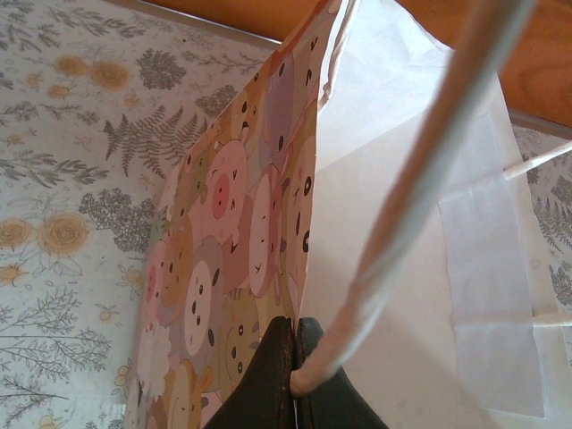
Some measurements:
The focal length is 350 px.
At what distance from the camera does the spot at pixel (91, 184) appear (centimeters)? 35.4 centimeters.
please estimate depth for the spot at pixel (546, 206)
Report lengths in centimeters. 58.3 centimeters.
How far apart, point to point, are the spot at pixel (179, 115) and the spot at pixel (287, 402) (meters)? 0.405 meters.
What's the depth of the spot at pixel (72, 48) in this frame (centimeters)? 39.8 centimeters.
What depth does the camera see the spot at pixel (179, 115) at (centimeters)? 41.5 centimeters.
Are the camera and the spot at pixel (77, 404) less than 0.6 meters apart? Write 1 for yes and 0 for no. 1
